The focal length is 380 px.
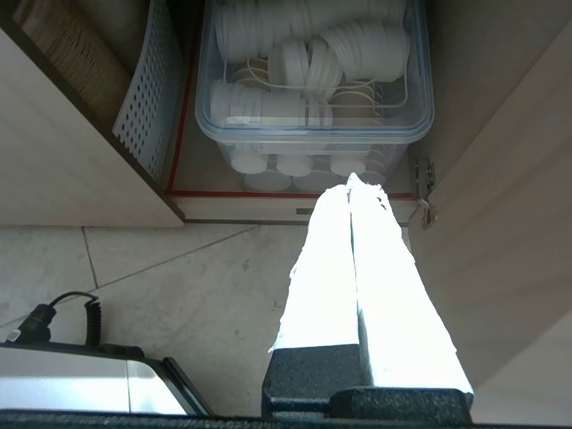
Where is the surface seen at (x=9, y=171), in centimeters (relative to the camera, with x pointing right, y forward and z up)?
(-34.3, 50.4, 5.4)

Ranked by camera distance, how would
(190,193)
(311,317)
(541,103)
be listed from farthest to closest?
1. (190,193)
2. (541,103)
3. (311,317)

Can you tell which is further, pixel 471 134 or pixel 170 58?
pixel 170 58

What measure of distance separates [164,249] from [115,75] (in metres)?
0.329

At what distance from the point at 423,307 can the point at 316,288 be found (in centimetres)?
2.5

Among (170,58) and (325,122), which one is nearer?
(325,122)

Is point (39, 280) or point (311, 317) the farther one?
point (39, 280)

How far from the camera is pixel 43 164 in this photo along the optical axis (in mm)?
477

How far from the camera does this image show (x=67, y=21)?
0.454 m

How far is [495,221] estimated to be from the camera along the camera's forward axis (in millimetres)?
370

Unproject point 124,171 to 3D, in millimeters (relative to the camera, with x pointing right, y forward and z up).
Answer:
(-198, 491, 53)

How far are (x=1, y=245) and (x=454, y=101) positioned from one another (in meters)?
0.833

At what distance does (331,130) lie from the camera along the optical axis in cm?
47.4

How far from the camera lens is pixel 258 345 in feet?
2.220

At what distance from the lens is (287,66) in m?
0.516

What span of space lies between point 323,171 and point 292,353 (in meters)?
0.539

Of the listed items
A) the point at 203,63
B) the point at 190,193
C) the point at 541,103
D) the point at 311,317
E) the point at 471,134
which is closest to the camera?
the point at 311,317

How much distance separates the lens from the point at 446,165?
50.1 centimetres

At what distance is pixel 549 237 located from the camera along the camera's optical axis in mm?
291

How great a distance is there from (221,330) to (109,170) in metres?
0.344

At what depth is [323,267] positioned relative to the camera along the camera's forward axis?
9.4 centimetres

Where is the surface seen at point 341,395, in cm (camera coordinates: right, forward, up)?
(1.0, 6.6, -3.1)

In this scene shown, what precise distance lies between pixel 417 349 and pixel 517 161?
1.043ft
